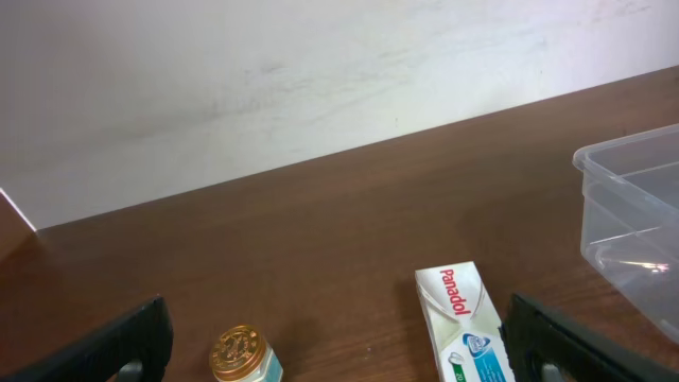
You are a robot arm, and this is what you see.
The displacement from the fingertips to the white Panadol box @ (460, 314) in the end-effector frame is 3 inches right, 5 inches down and 5 inches forward.
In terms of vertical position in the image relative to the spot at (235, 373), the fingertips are further up.
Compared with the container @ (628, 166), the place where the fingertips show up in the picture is lower.
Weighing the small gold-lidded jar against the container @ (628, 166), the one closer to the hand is the small gold-lidded jar.
